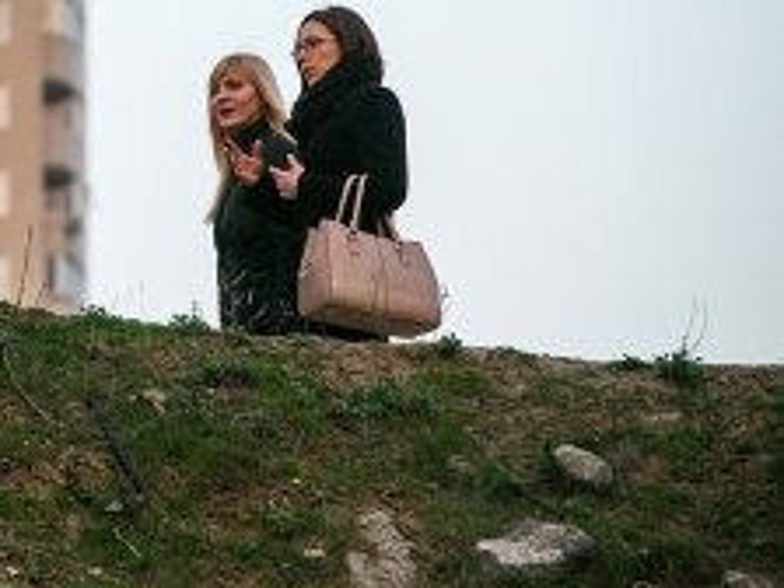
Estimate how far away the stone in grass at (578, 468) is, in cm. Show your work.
Edges: (550, 454), (613, 478)
Real size ≈ 33.6 cm
Size in pixels = √((613 − 550)² + (478 − 454)²) = 67 px
Focal length ≈ 3590 px
Depth = focal length × real size ÷ size in pixels = 3590 × 33.6 ÷ 67 = 1800.4 cm
